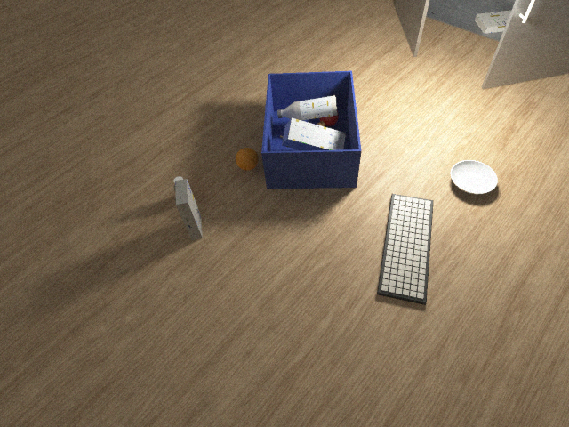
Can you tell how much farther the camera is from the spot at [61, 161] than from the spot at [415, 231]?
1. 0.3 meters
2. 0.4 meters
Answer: 1.
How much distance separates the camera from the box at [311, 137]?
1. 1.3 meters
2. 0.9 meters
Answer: 1.
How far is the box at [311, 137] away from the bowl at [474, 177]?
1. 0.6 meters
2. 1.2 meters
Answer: 1.
